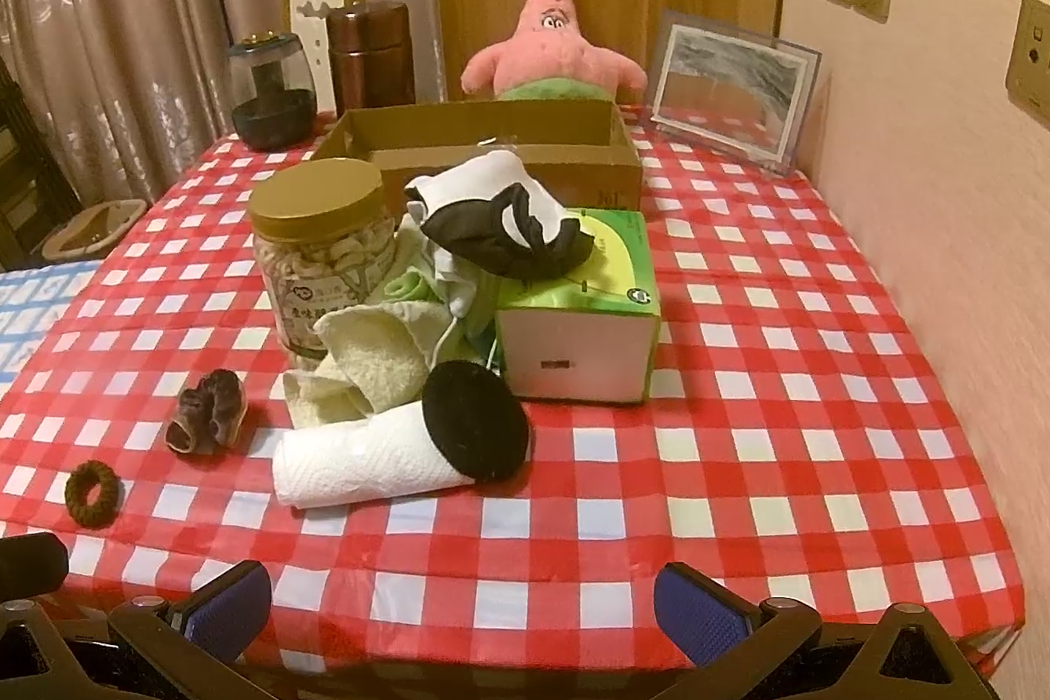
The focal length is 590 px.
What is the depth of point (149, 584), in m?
0.307
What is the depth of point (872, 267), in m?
0.479
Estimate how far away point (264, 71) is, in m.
0.650
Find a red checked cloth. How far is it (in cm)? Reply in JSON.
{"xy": [798, 454], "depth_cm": 34.0}
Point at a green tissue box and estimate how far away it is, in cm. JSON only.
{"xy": [580, 334], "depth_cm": 33.9}
